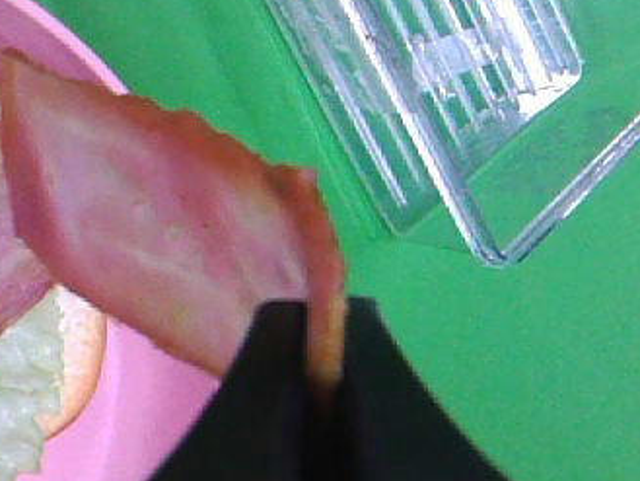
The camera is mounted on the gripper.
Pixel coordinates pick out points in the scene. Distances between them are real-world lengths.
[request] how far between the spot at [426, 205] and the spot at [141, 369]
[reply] About 0.115 m.
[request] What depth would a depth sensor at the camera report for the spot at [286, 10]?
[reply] About 0.286 m.
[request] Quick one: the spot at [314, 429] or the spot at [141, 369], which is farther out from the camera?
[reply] The spot at [141, 369].
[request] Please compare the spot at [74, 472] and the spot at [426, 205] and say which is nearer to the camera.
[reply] The spot at [74, 472].
